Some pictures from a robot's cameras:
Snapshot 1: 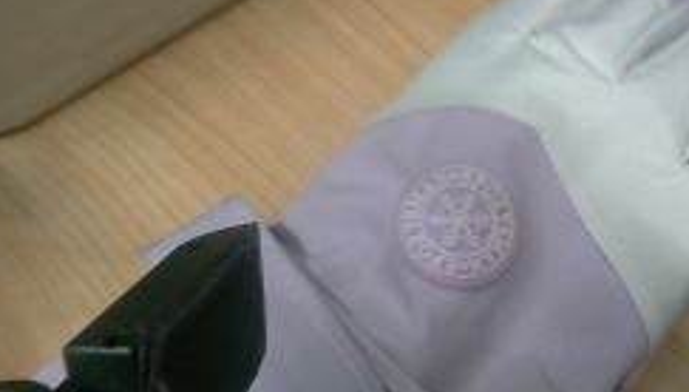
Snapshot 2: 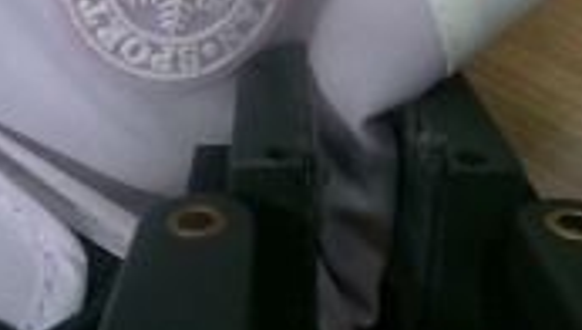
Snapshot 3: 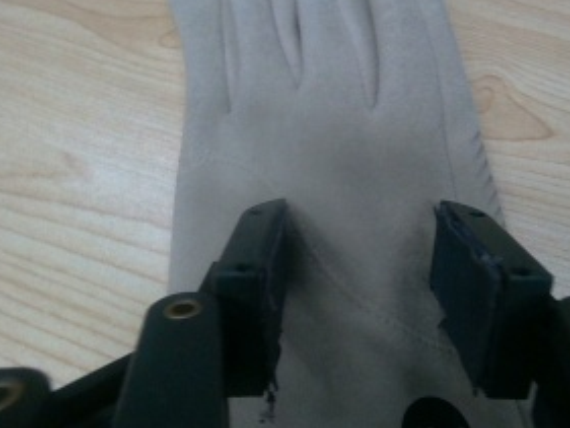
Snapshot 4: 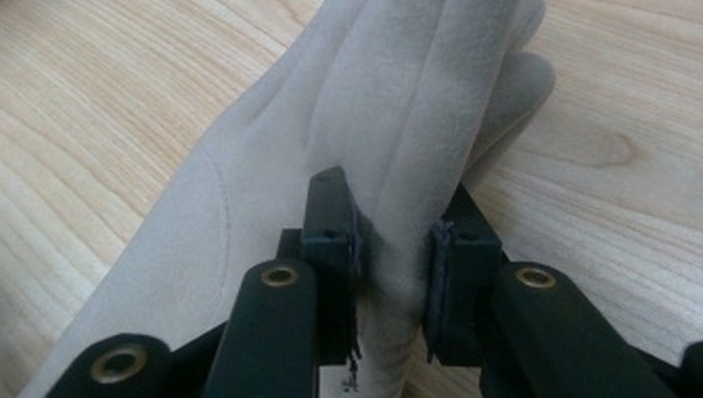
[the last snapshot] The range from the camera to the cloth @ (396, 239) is 9 cm.
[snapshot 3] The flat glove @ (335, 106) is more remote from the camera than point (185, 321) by 5 cm.
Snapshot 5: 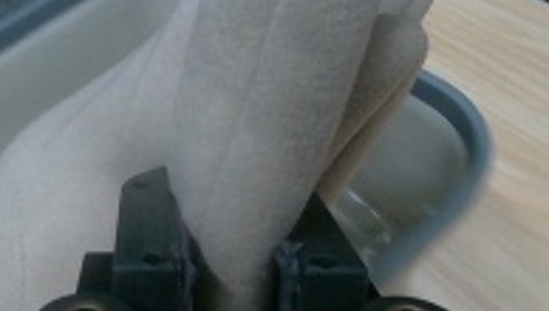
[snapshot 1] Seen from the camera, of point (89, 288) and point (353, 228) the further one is point (89, 288).
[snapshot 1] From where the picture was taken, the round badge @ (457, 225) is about 14 cm away.
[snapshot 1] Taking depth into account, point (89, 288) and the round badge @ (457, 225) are 15 cm apart.
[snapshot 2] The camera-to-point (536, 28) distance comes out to 13 cm.
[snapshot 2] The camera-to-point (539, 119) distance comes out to 13 cm.
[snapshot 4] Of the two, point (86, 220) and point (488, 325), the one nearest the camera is point (488, 325).
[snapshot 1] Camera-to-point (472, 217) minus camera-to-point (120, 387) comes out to 7 cm.
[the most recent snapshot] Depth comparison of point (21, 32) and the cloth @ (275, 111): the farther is point (21, 32).
